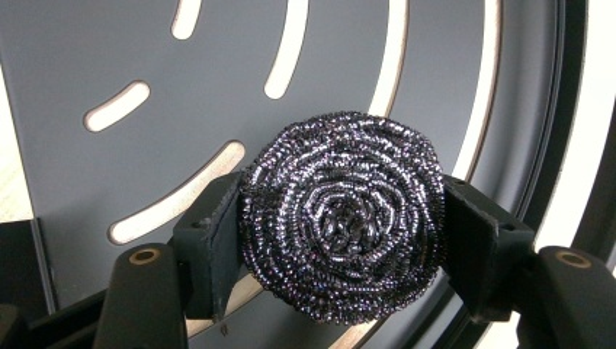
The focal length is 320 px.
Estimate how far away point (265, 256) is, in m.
0.083
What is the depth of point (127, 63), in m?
0.115
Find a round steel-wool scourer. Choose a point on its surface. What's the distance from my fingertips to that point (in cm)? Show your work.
Where the fingertips would meet: at (335, 195), depth ≈ 11.4 cm
Round steel-wool scourer: at (343, 199), depth ≈ 8.1 cm
Ahead = object depth - fingertip depth = 8.1 - 11.4 = -3.3 cm
Right of the fingertips ≈ -0.1 cm
Down from the fingertips ≈ -0.1 cm
Distance = √(ahead² + right² + down²) = √((-3.3)² + (-0.1)² + (-0.1)²) = 3.3 cm
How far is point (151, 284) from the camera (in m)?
0.058
